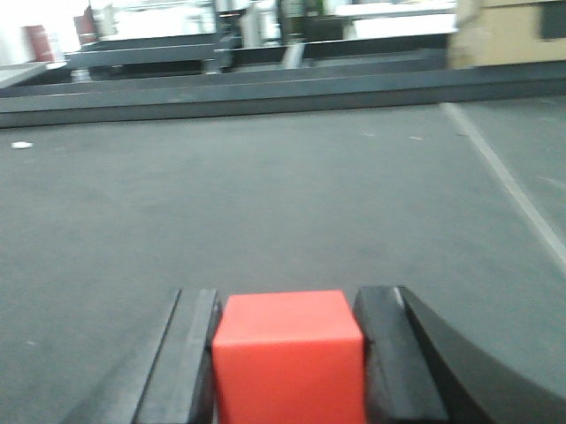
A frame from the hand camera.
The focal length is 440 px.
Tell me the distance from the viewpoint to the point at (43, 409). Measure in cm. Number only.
40.5
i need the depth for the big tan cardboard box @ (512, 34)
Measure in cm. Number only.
93.0
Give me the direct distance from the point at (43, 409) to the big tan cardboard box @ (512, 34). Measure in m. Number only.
1.033
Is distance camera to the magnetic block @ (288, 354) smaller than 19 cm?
Yes.
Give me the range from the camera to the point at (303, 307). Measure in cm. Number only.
10.8
